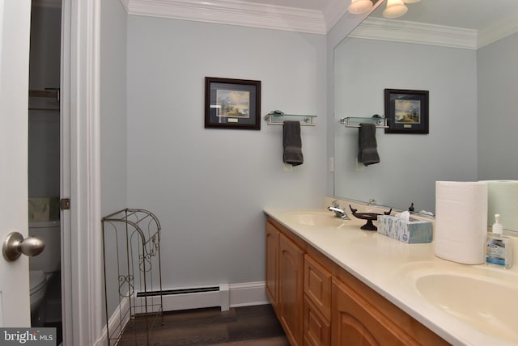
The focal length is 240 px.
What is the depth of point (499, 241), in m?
0.811
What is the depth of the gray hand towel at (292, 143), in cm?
194.1
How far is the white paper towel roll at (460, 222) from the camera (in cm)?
83.4
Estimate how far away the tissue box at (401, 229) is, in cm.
108.0
